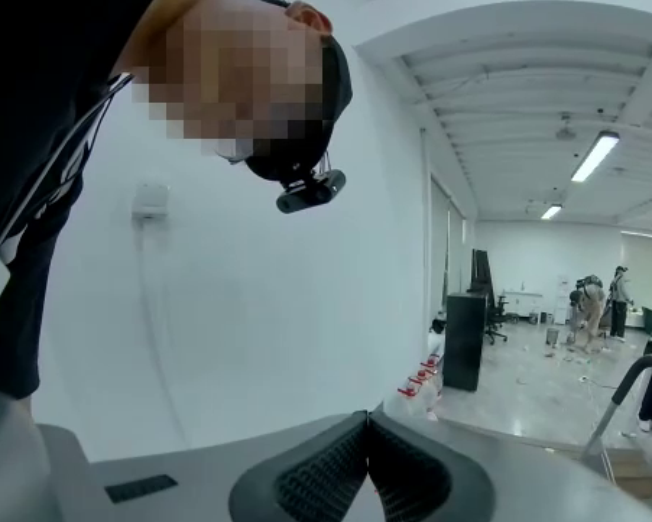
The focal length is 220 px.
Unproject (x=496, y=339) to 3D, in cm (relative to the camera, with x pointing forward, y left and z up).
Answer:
(307.3, -313.6, -135.5)

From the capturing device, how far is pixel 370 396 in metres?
1.118

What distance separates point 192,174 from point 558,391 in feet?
10.910

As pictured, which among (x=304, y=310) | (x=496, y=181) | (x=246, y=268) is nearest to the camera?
(x=246, y=268)

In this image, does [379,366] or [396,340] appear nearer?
[379,366]

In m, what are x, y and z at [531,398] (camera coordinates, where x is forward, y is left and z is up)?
(1.314, -2.067, -1.336)

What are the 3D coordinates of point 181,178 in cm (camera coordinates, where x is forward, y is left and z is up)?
(53.1, 37.3, 22.0)

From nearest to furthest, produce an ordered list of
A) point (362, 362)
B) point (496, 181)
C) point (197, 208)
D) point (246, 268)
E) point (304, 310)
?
point (197, 208) → point (246, 268) → point (304, 310) → point (362, 362) → point (496, 181)

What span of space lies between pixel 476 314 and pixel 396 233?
1.235 m

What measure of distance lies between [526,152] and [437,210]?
1448mm

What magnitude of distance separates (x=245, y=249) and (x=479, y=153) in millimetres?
3109

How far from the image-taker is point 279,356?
714 millimetres

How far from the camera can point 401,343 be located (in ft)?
4.765

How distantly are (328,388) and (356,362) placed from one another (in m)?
0.227

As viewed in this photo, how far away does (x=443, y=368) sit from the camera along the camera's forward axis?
75.94 inches

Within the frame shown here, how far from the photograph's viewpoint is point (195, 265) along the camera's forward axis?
0.551m

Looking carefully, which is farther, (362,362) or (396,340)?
(396,340)

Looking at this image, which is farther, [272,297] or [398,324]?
[398,324]

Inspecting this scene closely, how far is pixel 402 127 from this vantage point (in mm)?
1534

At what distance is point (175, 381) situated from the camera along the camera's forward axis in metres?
0.470

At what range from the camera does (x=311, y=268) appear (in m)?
0.846

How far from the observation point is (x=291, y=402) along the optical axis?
2.369 feet

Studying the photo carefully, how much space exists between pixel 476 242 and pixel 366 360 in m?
5.116
